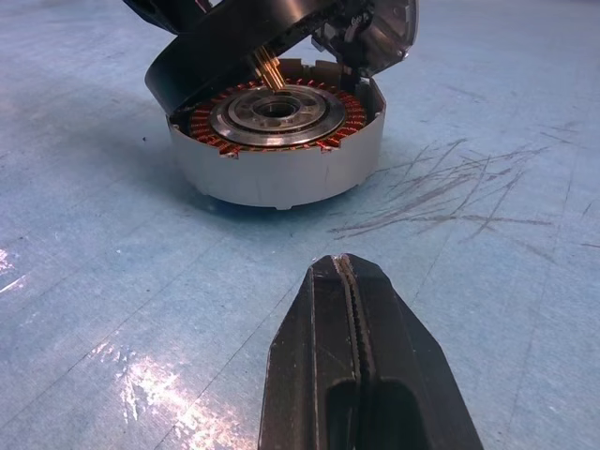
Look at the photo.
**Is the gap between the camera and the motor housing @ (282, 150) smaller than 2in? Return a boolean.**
False

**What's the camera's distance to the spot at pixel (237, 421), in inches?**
3.9in

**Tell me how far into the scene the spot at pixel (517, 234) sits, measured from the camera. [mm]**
146mm

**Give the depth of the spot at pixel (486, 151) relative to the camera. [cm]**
18.8cm

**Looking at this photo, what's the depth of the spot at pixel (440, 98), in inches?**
9.2in

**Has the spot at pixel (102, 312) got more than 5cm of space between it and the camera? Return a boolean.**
True

